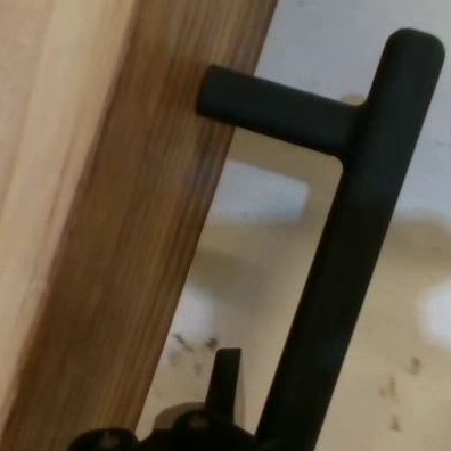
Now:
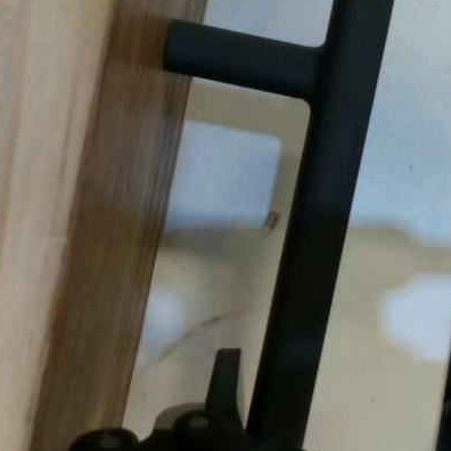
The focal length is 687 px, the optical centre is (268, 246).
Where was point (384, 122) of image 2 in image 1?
out of view
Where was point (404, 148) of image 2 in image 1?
out of view
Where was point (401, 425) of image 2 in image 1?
out of view
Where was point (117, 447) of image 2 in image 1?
on the gripper
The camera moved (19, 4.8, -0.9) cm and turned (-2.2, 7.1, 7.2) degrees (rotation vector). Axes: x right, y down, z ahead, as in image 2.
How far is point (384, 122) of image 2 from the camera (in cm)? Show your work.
In image 1: out of view, so can't triangulate
Depth by eye ≈ 24.9 cm
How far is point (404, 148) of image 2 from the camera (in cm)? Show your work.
In image 1: out of view, so can't triangulate
Depth by eye ≈ 24.8 cm
